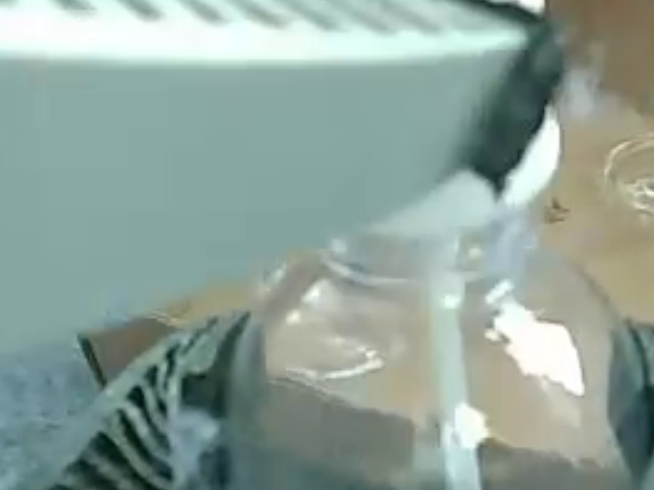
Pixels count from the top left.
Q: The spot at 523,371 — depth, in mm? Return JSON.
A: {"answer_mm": 103}
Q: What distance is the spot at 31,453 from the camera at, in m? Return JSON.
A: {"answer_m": 0.269}
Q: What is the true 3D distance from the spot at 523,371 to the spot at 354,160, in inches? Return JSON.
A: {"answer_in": 1.6}
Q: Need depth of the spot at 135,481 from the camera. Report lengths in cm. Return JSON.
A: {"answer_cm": 10.0}
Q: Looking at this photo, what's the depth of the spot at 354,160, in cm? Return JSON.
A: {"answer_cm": 7.0}
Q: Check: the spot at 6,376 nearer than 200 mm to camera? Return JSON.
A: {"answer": false}
